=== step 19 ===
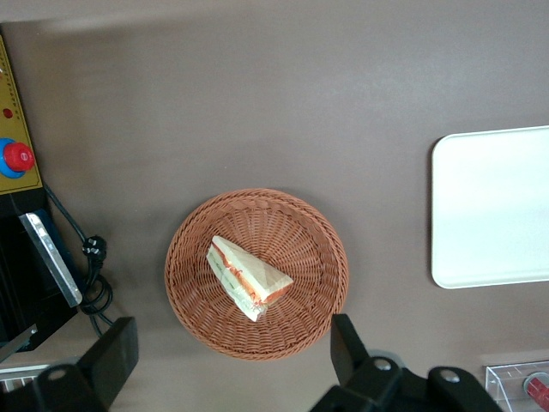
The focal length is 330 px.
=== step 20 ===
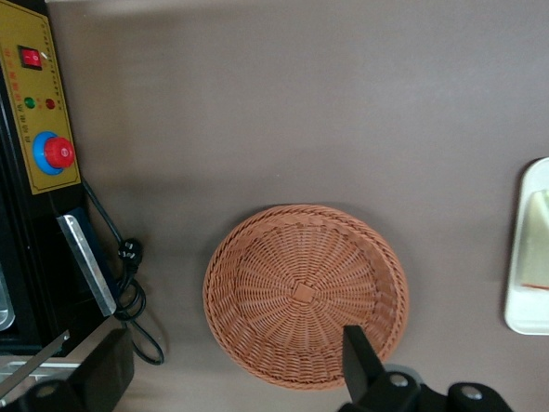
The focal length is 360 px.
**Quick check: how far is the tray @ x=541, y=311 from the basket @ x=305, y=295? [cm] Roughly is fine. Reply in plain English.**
The segment joining the tray @ x=541, y=311 and the basket @ x=305, y=295 has a length of 35 centimeters.

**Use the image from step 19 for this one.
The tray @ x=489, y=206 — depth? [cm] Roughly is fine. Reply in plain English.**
Measured from the camera, the tray @ x=489, y=206 is 56 centimeters away.

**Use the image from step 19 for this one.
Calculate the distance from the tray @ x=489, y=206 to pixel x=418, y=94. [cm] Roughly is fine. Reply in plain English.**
The Euclidean distance from the tray @ x=489, y=206 to pixel x=418, y=94 measures 23 centimeters.

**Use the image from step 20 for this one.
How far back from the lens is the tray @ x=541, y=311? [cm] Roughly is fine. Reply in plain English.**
From where the picture was taken, the tray @ x=541, y=311 is about 52 centimeters away.

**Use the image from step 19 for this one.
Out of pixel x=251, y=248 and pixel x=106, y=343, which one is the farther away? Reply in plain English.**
Seen from the camera, of pixel x=251, y=248 and pixel x=106, y=343 the further one is pixel x=251, y=248.

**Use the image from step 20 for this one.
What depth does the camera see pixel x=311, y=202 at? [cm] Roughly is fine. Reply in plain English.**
From the lens, pixel x=311, y=202 is about 53 centimeters away.

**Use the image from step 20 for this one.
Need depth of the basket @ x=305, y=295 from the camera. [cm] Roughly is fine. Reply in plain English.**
Measured from the camera, the basket @ x=305, y=295 is 55 centimeters away.

